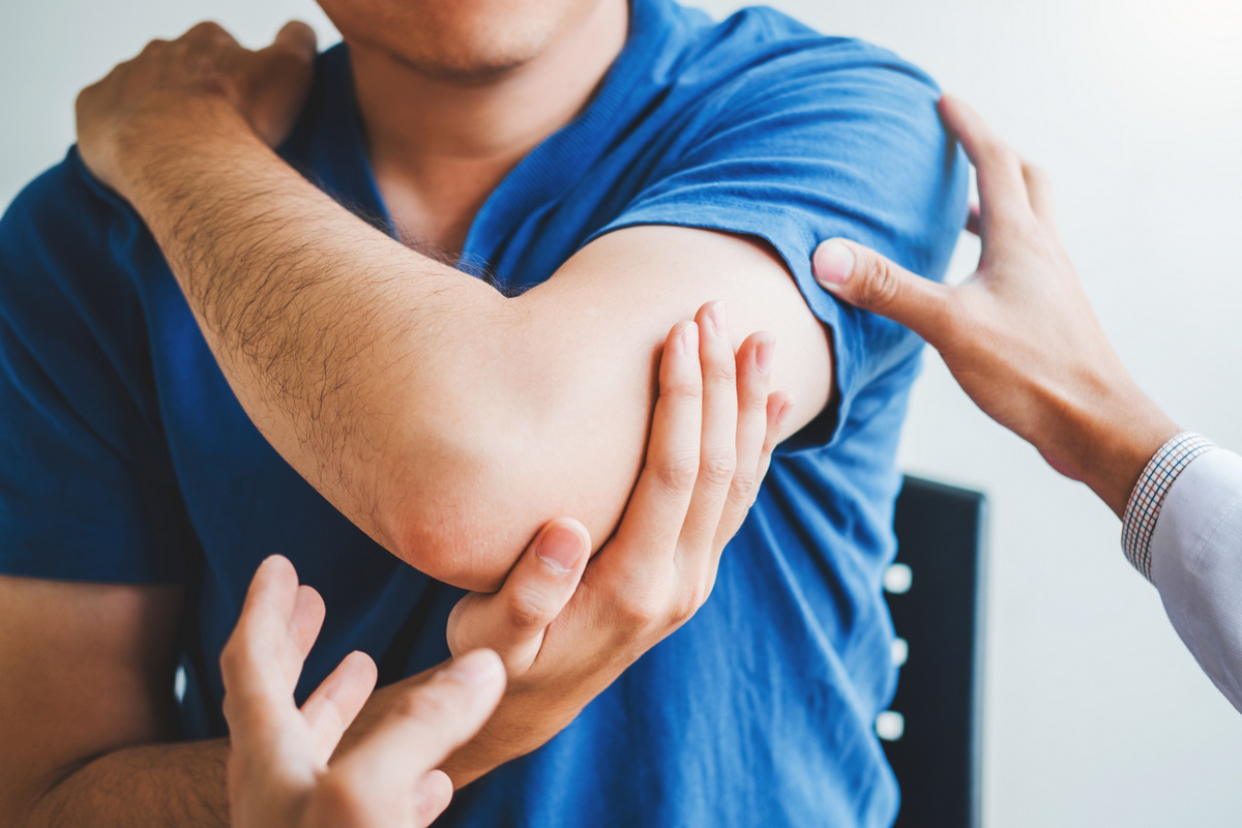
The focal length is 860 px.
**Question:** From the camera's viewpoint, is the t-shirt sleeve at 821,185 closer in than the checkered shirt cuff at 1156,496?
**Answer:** Yes.

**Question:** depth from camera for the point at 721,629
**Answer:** The point at 721,629 sits about 0.428 meters away.

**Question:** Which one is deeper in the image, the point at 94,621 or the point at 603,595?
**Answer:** Looks like the point at 94,621.

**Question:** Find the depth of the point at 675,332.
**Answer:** Close to 0.299 meters.

